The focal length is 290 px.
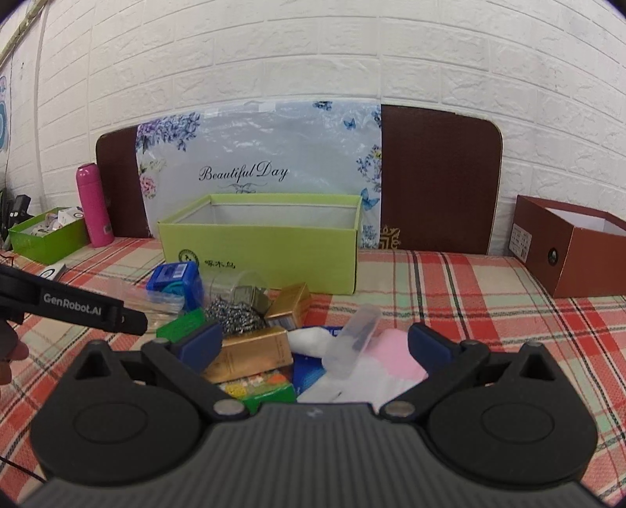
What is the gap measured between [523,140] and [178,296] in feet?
1.946

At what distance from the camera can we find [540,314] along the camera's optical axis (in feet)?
0.951

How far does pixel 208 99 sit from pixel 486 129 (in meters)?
0.496

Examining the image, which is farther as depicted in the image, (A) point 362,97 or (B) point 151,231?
(B) point 151,231

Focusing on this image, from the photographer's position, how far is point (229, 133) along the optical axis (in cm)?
46.0

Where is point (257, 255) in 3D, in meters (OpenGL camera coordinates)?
(-0.071, 0.000, -0.356)

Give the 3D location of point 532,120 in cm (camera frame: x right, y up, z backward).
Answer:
(39.4, 24.5, -37.3)

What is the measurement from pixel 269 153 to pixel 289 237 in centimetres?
20.4

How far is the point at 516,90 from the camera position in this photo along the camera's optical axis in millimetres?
358

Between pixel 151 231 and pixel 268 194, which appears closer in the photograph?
pixel 268 194

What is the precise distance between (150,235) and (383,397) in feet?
1.920

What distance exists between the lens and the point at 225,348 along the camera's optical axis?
21.0cm

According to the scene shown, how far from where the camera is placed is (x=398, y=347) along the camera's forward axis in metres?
0.254

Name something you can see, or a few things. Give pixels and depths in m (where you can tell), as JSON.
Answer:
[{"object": "clear plastic tube", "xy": [356, 336]}, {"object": "brown box", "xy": [575, 258]}, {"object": "pink cloth", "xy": [395, 358], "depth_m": 0.246}, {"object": "gold box", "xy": [250, 354], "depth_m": 0.216}]

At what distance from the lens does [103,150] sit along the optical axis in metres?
0.520

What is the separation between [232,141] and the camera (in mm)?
466

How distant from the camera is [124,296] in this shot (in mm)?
278

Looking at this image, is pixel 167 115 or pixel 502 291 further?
pixel 167 115
